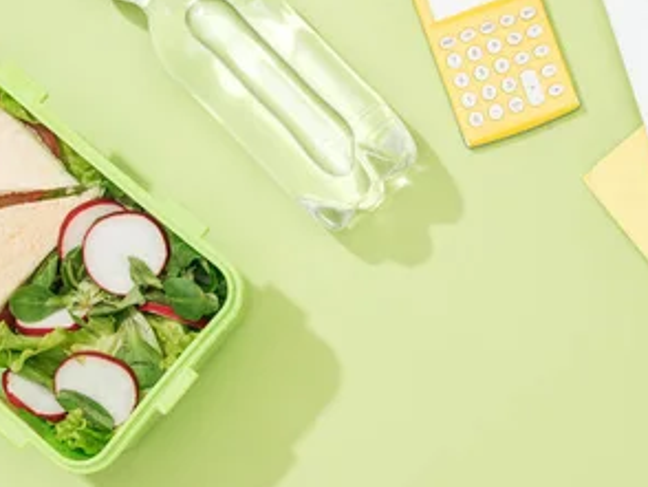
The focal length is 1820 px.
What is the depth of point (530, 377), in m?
0.890
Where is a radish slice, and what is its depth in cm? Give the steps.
Position in the image: (100, 382)
Edges: (62, 364), (137, 402)
Size in the image = sqrt((137 - 62)**2 + (402 - 364)**2) = 84 px
True size ~ 3.9 cm
Depth = focal length * true size / size in the image = 1820 * 3.9 / 84 = 84.5 cm
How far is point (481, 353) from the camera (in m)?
0.890
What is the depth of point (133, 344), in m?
0.844
